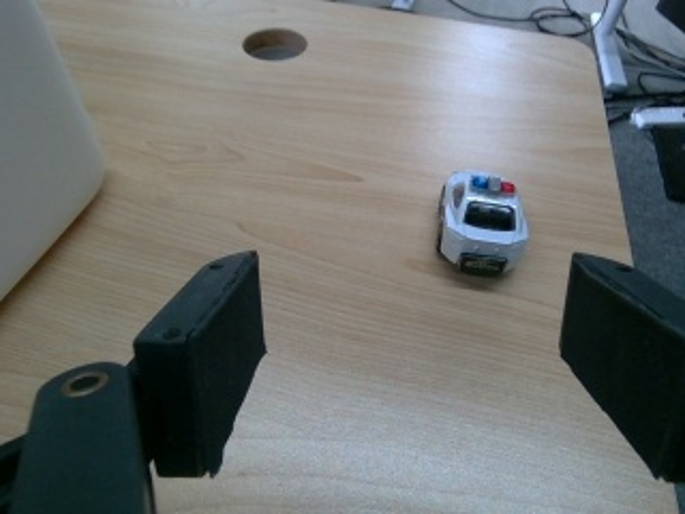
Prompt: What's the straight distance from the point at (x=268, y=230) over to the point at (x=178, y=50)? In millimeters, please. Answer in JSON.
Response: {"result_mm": 197}

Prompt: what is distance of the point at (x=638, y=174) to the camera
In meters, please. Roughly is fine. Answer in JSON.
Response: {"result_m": 1.22}

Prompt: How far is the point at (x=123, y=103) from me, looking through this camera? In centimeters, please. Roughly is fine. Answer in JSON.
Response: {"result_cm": 31}

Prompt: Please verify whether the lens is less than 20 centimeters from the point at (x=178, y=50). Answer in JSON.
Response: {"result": false}

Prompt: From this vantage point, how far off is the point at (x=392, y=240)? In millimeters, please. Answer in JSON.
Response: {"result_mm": 242}

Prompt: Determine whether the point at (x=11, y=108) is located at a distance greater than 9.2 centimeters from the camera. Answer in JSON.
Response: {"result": true}

